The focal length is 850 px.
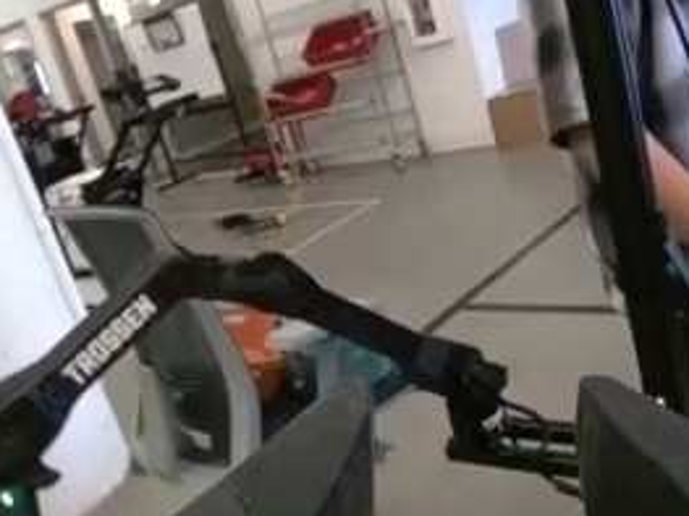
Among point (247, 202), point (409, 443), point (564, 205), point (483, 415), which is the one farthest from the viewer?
point (247, 202)

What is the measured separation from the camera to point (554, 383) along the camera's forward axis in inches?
109.92

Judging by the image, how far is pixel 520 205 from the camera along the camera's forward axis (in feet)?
15.57

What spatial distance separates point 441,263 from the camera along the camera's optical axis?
4.23 metres

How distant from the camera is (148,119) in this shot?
5498 mm

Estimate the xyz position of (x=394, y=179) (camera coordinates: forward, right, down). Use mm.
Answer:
(6012, 362, -556)

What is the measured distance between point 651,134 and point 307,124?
5.34 metres

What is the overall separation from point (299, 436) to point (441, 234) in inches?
180.65

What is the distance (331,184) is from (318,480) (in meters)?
6.19

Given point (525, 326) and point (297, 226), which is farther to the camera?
point (297, 226)

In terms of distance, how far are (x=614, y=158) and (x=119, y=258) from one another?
1229 millimetres

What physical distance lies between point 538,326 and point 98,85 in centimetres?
379.2

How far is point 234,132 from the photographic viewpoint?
621.1 centimetres

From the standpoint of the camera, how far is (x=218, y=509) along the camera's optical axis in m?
0.07

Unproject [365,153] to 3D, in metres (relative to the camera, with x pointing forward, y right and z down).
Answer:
(6.406, 0.168, -0.789)

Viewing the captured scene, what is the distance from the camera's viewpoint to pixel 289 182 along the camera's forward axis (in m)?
6.43

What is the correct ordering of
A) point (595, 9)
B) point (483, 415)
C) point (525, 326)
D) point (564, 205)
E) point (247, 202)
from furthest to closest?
point (247, 202)
point (564, 205)
point (525, 326)
point (483, 415)
point (595, 9)

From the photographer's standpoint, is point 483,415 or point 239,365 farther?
point 239,365

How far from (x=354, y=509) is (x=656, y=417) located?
0.110ft

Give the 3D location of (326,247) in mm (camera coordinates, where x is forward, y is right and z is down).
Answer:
(5019, -99, -61)

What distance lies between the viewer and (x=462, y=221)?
4.74 m

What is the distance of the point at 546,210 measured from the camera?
452.1 centimetres
